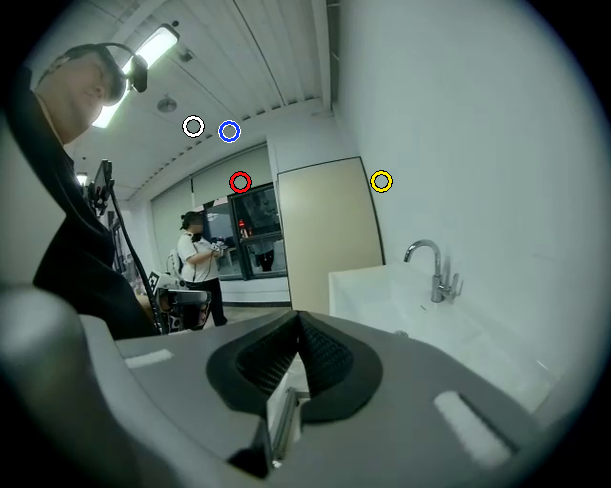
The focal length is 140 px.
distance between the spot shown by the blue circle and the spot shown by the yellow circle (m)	2.37
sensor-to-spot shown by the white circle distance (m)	1.50
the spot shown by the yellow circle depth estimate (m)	0.99
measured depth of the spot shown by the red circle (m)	2.24
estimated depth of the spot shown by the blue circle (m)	1.85
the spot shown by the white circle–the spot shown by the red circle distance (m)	1.18
